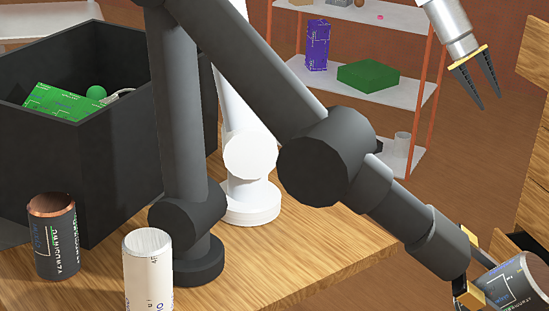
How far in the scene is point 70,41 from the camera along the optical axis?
4.440ft

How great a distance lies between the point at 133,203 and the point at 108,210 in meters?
0.069

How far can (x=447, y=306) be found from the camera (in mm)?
2001

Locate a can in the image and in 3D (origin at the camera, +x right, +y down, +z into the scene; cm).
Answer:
[54, 236], at (-31.4, 11.5, 97.7)

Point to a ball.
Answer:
(96, 92)

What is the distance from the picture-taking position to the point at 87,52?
140.8 cm

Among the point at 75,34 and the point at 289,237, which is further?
the point at 75,34

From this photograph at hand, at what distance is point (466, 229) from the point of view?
85.8 cm

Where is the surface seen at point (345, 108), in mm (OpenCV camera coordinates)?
(79, -53, 768)

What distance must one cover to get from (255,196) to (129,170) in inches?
8.45

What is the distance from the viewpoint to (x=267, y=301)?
1.004 meters

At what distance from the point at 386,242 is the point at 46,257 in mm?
541

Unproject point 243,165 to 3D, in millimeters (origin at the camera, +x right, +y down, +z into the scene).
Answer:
(-50, 16, 1116)

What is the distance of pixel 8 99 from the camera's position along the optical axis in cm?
124.3

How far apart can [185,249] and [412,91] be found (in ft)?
5.958

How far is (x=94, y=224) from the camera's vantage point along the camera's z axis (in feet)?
3.550

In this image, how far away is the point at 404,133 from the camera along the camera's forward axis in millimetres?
2784

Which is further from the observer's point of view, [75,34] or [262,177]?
[75,34]

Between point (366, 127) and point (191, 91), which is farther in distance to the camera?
point (191, 91)
